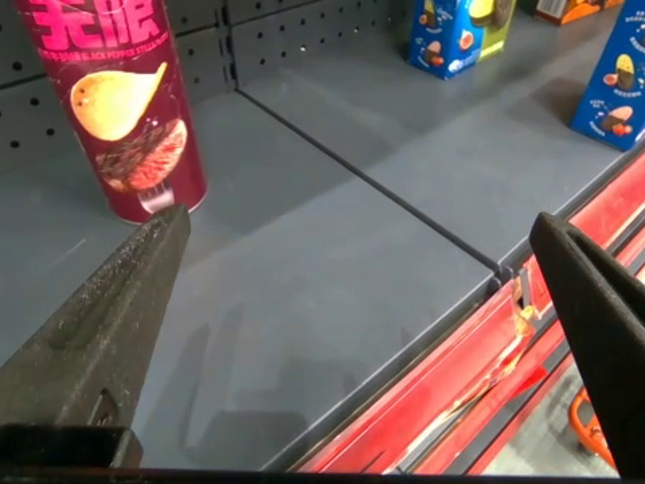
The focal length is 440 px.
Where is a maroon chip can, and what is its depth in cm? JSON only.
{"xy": [102, 39], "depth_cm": 17.5}
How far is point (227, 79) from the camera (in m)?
0.346
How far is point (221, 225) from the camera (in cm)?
24.2
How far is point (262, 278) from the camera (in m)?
0.217
